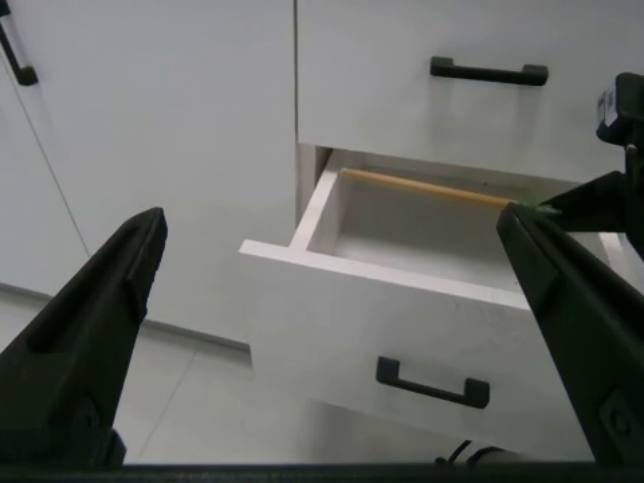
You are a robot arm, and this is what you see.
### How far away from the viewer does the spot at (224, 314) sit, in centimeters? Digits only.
72.2

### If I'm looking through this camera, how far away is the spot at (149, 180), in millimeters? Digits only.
583

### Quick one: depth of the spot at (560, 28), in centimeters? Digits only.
37.8

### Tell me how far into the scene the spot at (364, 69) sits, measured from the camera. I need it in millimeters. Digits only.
432

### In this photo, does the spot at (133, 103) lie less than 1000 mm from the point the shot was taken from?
Yes.

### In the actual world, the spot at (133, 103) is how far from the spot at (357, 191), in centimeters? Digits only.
34.6

